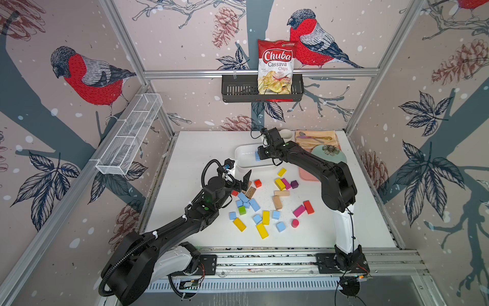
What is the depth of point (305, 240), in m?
0.813
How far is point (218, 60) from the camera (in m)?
0.919
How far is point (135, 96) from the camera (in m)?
0.895
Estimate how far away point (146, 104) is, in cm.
93.0
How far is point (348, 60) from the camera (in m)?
0.921
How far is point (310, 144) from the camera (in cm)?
114.1
